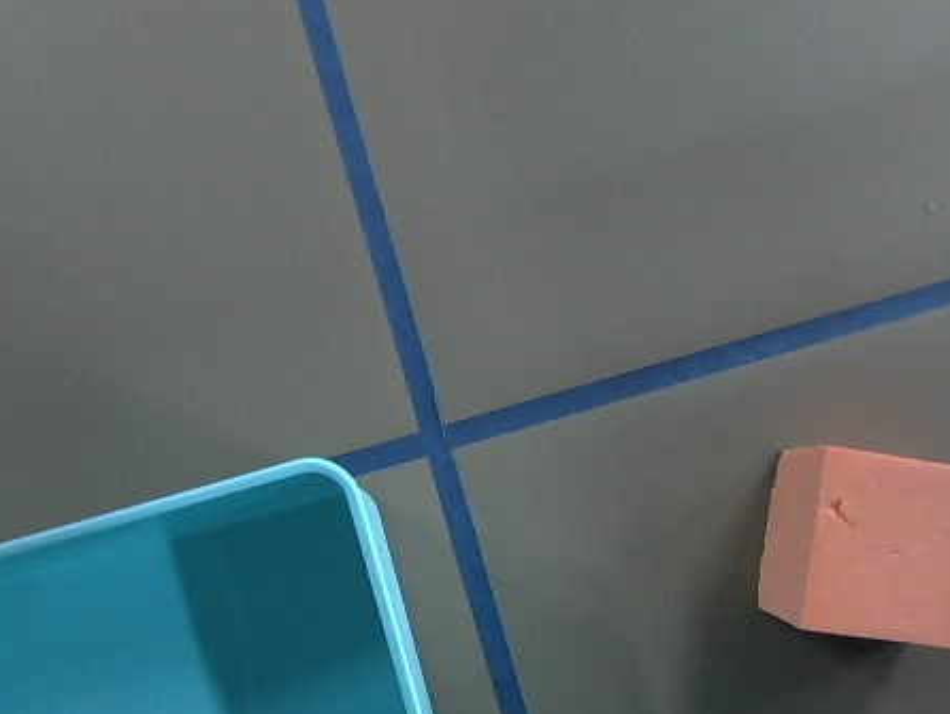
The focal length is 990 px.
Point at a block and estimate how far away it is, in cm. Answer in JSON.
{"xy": [880, 544], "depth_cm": 32.5}
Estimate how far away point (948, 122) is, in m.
0.382
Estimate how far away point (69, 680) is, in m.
0.381
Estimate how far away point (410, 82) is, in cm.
38.2
